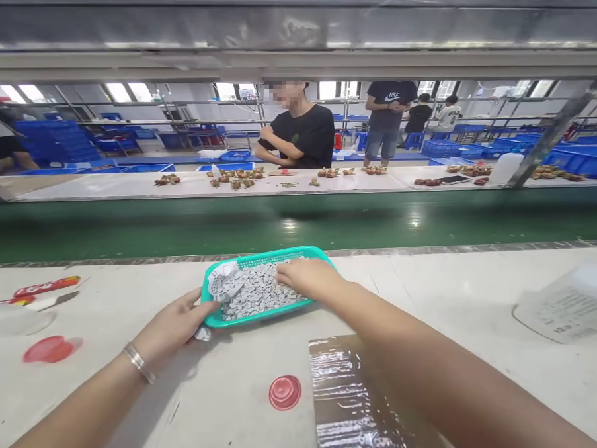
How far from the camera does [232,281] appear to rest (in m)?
0.386

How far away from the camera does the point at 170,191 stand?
916 mm

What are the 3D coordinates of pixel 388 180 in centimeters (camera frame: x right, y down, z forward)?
(42.3, -27.0, 91.9)

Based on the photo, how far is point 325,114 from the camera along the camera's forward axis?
1095mm

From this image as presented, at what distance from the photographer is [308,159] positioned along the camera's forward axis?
1.174 m

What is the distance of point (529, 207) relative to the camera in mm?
904

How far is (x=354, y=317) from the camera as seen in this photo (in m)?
0.234

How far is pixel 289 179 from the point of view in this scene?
989mm

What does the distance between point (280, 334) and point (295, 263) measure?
14.6 cm

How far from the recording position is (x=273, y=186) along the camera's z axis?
92.7 centimetres

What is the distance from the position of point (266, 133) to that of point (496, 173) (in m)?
1.196

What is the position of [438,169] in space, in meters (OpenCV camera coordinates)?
(0.777, -0.406, 1.064)

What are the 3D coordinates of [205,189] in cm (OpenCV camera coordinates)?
(-39.6, -20.0, 93.6)

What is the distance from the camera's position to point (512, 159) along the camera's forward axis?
757mm

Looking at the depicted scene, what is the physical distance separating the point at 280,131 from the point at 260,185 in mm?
556
